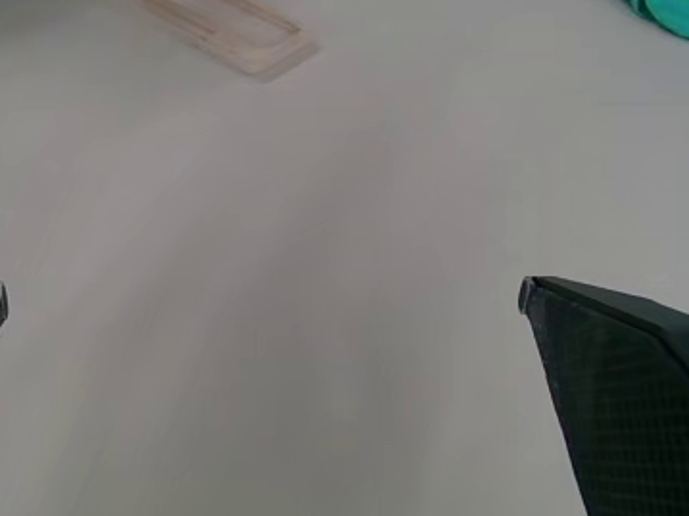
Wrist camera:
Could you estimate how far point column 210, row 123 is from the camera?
13.6 inches
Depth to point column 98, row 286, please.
10.2 inches
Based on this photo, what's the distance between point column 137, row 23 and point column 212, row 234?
6.5 inches
